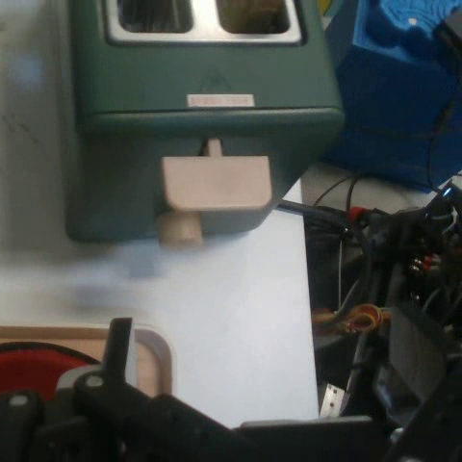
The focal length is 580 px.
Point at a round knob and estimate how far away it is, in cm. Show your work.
Pixel: (180, 228)
Edge pixels: (157, 230), (200, 225)
Size in pixels = √((200 − 157)² + (230 − 225)²) = 43 px
Real size ≈ 2.6 cm
Distance = focal length × real size ÷ size in pixels = 580 × 2.6 ÷ 43 = 35.1 cm
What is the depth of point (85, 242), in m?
0.382
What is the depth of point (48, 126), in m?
0.416
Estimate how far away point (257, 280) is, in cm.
40.1
